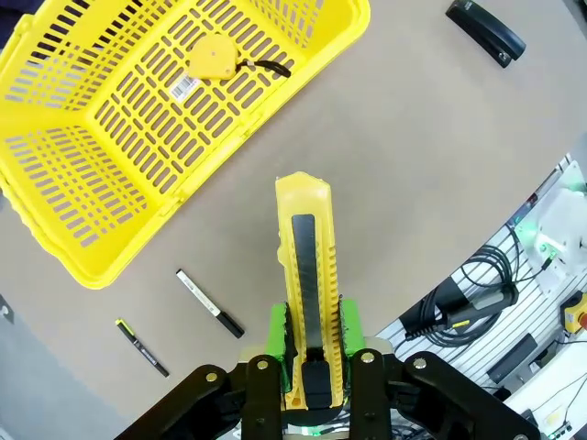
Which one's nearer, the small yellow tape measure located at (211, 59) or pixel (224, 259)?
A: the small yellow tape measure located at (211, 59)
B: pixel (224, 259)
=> A: the small yellow tape measure located at (211, 59)
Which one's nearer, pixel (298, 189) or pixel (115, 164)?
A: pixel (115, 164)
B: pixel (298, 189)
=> B: pixel (298, 189)
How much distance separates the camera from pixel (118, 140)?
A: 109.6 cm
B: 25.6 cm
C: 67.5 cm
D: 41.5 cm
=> D: 41.5 cm
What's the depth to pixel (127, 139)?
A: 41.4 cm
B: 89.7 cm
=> A: 41.4 cm
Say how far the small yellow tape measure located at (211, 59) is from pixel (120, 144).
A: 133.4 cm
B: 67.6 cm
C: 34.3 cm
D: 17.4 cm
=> D: 17.4 cm
